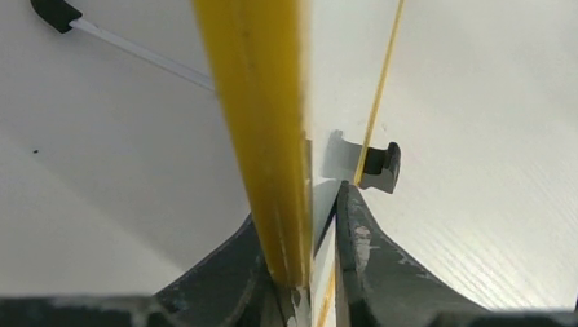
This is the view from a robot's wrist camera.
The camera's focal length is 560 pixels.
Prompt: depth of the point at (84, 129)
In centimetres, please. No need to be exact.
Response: 22 cm.

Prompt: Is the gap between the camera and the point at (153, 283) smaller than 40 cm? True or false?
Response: True.

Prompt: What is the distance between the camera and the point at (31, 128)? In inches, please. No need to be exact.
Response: 8 in.

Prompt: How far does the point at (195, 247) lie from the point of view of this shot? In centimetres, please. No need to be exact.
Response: 23 cm.

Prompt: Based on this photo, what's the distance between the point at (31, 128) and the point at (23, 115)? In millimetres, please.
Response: 5 mm.

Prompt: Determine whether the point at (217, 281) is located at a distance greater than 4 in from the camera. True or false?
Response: False.

